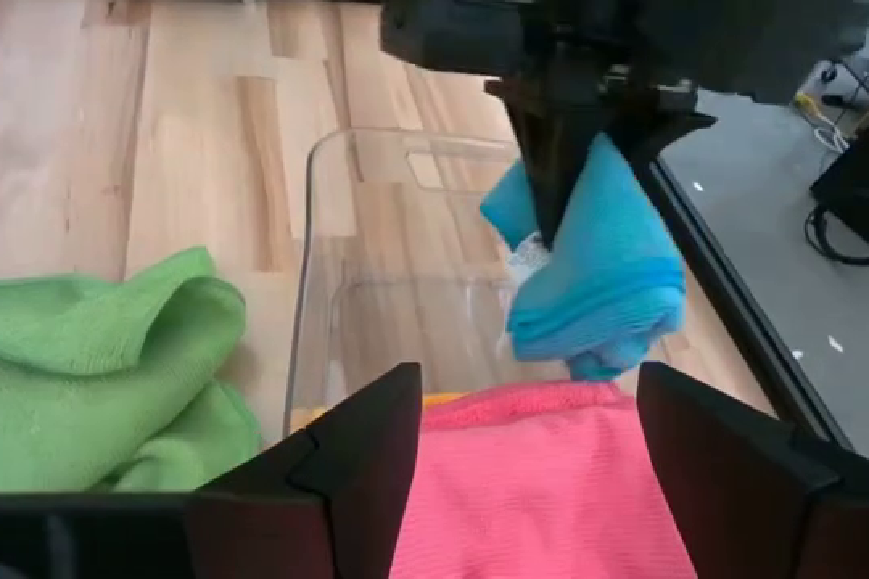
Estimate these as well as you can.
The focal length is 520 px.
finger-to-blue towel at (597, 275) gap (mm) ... 85
